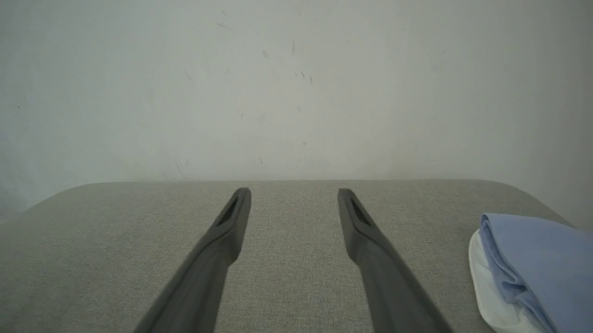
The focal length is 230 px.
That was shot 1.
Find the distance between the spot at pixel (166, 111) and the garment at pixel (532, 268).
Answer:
Around 74 centimeters.
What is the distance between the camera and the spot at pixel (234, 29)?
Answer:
Around 49 centimeters.
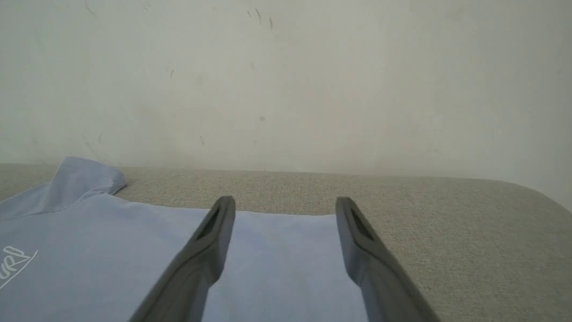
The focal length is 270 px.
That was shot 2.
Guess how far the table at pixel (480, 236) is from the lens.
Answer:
Around 26 centimeters.
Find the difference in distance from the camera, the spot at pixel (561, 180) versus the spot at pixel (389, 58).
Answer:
Around 7 centimeters.
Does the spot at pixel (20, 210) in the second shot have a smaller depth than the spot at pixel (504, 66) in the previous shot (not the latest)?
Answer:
Yes.
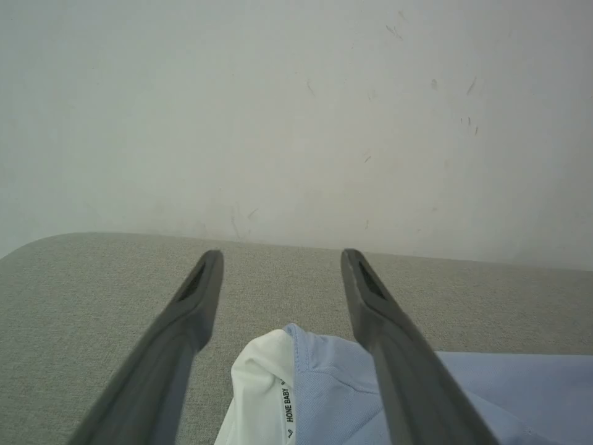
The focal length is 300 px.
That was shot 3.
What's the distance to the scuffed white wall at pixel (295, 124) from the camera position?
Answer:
Around 52 centimeters.
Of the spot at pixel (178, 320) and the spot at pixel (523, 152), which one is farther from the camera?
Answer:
The spot at pixel (523, 152).
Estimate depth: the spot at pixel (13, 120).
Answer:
Around 51 centimeters.
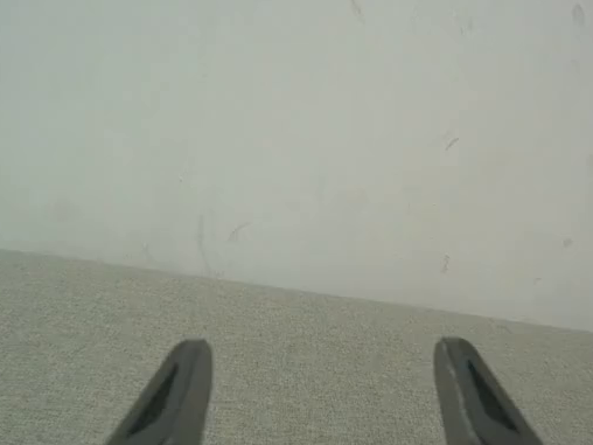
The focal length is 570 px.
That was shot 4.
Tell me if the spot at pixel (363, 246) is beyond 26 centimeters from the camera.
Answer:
Yes.
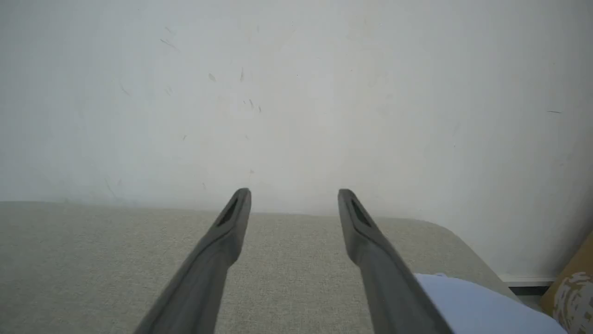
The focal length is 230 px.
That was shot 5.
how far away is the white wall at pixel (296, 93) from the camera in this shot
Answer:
Around 48 centimeters.
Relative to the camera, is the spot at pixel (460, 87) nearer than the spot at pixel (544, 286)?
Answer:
Yes.
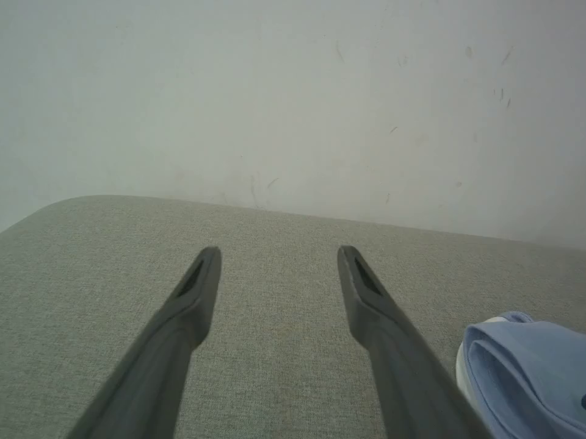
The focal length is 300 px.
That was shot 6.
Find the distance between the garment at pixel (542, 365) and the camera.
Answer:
Around 22 centimeters.
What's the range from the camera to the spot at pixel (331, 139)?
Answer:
Around 54 centimeters.
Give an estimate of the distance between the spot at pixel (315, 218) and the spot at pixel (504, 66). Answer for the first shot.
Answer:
Around 49 centimeters.
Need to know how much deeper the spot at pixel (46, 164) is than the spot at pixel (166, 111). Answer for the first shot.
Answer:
Around 18 centimeters.
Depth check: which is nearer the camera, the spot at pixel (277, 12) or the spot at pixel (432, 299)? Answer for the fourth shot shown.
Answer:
The spot at pixel (277, 12).
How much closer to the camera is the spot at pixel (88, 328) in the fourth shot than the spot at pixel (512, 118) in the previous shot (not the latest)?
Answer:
10 centimeters.
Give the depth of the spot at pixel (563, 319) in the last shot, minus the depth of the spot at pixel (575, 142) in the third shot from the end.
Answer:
-27 centimeters.
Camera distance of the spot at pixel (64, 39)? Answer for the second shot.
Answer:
Around 46 centimeters.
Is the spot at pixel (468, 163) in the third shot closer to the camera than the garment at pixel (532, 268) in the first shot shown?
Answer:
No.
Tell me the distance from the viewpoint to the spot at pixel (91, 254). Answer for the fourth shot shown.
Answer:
Around 66 centimeters.
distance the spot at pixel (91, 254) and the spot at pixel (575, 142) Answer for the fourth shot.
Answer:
Around 53 centimeters.
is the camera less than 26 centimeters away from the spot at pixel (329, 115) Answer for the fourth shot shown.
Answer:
No.
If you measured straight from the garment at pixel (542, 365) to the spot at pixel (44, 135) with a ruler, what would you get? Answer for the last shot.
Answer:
Around 80 centimeters.
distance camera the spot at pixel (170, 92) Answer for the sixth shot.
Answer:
Around 51 centimeters.
